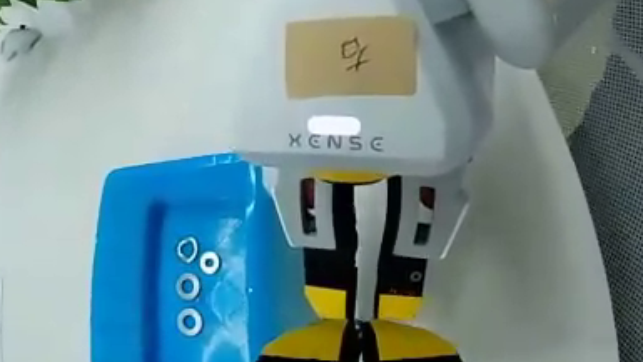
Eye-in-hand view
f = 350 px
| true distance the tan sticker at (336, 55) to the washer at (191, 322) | 0.22 m. |
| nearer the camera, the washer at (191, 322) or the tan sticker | The tan sticker. |
